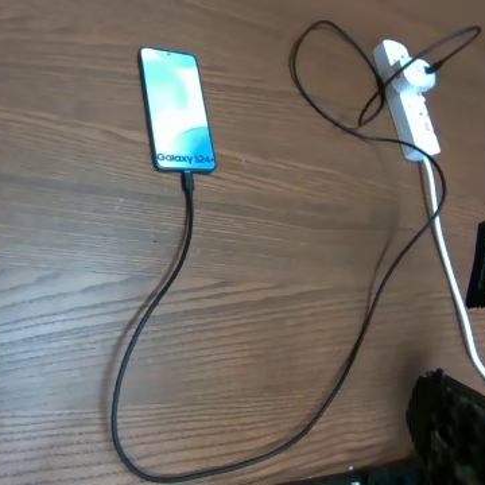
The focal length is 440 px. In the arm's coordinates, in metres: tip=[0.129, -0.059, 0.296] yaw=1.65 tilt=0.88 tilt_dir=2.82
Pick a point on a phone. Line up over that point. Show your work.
Phone: pixel (183, 148)
Going straight down, the gripper lands at: (17, 394)
Error right in the image: about 0.144 m
Error up in the image: about 0.261 m
Image right, in the arm's axes = (cos(yaw), sin(yaw)) = (cos(1.65), sin(1.65)) = (-0.079, 0.997)
Image up, in the arm's axes = (-sin(yaw), cos(yaw)) = (-0.997, -0.079)
Move = error right * image right + error up * image up = 0.144 * (-0.079, 0.997) + 0.261 * (-0.997, -0.079) = (-0.272, 0.123) m
Target = tip + move = (0.129, -0.059) + (-0.272, 0.123) = (-0.143, 0.064) m
Length of the move = sqrt((-0.272)^2 + 0.123^2) = 0.299 m
Lined up already (within 0.02 m)? 0.299 >= 0.02, so no
